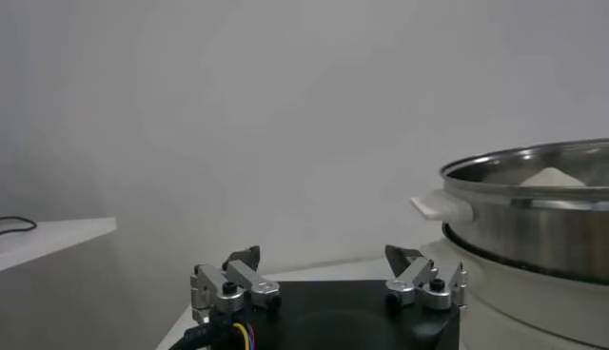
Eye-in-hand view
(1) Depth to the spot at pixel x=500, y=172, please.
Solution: ~43.9 centimeters
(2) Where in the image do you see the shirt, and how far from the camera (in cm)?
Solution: not in frame
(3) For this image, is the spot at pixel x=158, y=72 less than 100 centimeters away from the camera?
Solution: yes
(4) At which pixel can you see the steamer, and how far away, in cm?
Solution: x=533, y=204, 24.8 centimeters
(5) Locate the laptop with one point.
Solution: no laptop visible
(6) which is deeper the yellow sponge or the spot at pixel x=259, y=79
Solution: yellow sponge not visible
